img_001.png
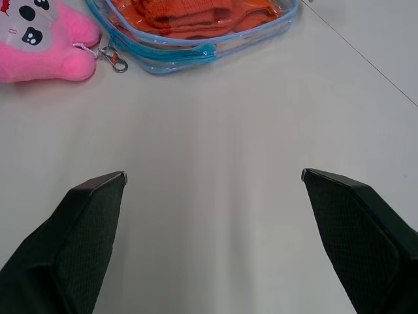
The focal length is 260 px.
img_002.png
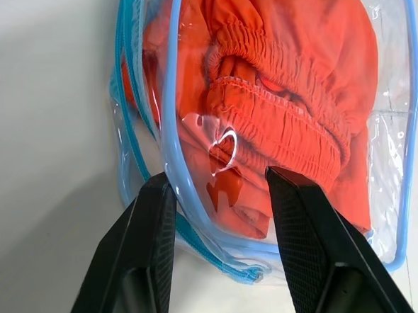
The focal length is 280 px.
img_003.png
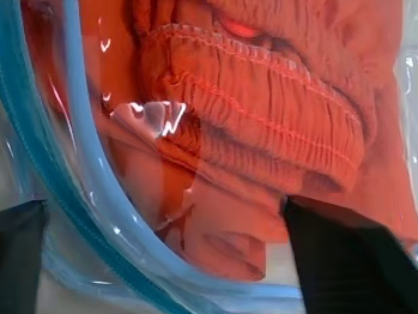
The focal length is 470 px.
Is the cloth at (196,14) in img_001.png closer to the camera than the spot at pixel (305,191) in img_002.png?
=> no
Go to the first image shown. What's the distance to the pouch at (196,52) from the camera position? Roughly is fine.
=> 25 centimetres
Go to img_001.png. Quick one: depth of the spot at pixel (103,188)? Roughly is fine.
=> 8 centimetres
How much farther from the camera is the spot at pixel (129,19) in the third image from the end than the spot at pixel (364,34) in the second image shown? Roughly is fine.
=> 8 centimetres
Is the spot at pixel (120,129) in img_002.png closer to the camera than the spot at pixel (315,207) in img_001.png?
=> no
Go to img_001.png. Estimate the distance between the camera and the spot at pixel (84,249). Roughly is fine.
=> 7 centimetres
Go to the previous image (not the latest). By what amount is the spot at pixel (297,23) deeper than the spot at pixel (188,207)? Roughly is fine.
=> 5 centimetres
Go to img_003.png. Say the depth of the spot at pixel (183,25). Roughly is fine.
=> 12 centimetres
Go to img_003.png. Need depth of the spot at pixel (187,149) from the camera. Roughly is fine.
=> 12 centimetres
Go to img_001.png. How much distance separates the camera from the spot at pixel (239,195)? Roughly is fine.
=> 21 centimetres
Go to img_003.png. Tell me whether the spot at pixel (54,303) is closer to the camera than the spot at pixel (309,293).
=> no
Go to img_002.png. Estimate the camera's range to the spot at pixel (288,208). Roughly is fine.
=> 8 centimetres
